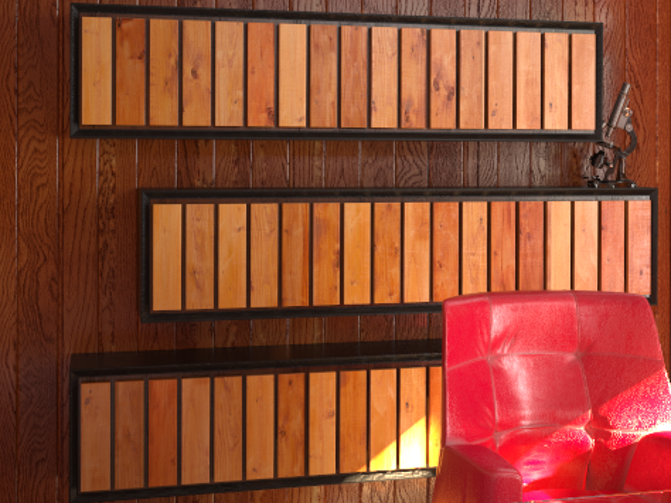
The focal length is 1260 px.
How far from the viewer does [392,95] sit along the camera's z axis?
3859 millimetres

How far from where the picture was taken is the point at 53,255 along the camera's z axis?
4.03 m

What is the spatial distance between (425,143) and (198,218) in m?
0.86

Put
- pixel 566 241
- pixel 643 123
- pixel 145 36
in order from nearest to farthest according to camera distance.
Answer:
pixel 145 36 → pixel 566 241 → pixel 643 123

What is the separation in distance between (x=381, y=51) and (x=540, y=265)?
85 centimetres

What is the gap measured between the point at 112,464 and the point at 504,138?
1.53 metres

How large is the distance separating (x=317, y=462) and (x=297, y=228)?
0.71 meters

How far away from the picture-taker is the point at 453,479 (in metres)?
2.84

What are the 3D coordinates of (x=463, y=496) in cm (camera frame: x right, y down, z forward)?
(28, 53, 276)

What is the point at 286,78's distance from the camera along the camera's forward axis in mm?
3798

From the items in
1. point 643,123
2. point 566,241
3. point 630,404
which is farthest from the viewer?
point 643,123

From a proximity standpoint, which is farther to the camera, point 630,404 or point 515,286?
point 515,286

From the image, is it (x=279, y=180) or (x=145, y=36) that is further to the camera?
(x=279, y=180)

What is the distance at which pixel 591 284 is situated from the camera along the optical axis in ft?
13.2

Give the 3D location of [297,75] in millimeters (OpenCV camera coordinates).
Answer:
(-113, -530, 3804)

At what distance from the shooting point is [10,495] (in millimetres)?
4068

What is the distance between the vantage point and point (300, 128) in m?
3.85

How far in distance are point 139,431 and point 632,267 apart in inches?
63.6

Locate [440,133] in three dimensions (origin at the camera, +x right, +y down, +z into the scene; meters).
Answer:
(0.33, -0.37, 3.93)

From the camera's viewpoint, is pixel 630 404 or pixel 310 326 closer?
pixel 630 404

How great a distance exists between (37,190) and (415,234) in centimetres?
117

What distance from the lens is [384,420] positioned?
393 centimetres

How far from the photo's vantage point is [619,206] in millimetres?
4018
